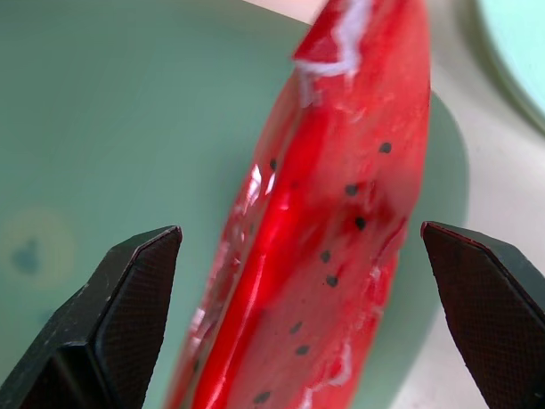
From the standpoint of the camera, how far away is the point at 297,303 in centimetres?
8.0

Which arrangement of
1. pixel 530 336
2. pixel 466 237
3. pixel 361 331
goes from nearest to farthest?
1. pixel 530 336
2. pixel 466 237
3. pixel 361 331

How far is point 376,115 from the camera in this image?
0.082 metres

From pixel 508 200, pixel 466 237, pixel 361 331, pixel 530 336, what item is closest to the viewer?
pixel 530 336

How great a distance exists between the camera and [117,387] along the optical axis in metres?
0.063

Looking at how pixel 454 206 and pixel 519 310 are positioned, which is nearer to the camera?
pixel 519 310

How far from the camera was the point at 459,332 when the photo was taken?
0.278 feet

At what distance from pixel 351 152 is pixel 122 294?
0.185 feet

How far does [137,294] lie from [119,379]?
0.016 m

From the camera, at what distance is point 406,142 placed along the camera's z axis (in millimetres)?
93

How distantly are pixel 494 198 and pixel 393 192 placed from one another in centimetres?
8.2

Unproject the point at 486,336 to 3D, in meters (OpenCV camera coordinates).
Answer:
(0.045, 0.028, 0.074)

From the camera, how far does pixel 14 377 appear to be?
0.053 m

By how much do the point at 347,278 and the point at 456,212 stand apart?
8.1 cm

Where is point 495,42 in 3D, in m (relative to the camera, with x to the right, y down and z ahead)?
(0.095, -0.069, 0.150)

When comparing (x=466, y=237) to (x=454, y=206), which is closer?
(x=466, y=237)

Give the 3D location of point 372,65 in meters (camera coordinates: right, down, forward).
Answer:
(0.022, -0.031, 0.078)

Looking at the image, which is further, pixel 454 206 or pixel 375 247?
pixel 454 206

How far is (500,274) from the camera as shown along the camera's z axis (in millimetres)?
71

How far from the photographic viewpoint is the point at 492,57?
0.503 feet

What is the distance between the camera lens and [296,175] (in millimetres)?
76

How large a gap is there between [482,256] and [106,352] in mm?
77
